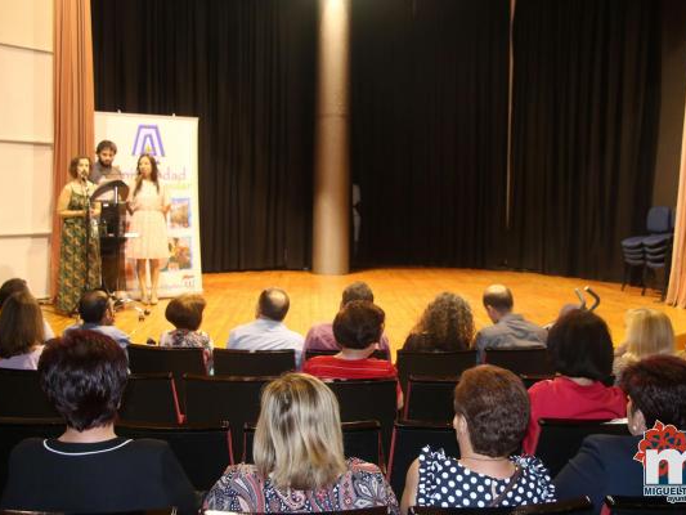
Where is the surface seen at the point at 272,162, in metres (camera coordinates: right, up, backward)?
(-1.10, 1.48, -11.51)

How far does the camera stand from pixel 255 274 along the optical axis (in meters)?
11.1

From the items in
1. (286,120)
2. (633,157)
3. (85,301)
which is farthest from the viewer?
(286,120)

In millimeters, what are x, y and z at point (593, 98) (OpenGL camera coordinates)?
(3531, 2236, -10346)

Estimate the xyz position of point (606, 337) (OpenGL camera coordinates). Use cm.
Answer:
(98, -30, -273)

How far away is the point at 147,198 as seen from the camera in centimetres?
756

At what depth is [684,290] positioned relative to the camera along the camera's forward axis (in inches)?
316

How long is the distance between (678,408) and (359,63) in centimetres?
1061

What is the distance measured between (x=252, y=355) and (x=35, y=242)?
4.89 m

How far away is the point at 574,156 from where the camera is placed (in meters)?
10.8

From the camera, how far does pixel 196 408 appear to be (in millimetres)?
2943

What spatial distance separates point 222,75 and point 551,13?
5.00 metres

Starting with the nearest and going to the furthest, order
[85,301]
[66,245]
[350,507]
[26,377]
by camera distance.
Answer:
[350,507], [26,377], [85,301], [66,245]

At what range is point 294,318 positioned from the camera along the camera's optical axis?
7.14 m

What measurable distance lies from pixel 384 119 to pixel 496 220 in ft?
8.17

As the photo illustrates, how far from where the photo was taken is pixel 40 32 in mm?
7374

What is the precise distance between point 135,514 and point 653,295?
28.4 ft

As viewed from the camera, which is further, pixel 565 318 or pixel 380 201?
pixel 380 201

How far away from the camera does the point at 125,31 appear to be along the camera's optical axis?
978 cm

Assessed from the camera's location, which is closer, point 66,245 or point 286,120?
point 66,245

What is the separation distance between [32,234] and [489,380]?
6645 millimetres

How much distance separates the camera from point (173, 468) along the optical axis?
5.77 feet

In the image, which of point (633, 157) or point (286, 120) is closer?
point (633, 157)
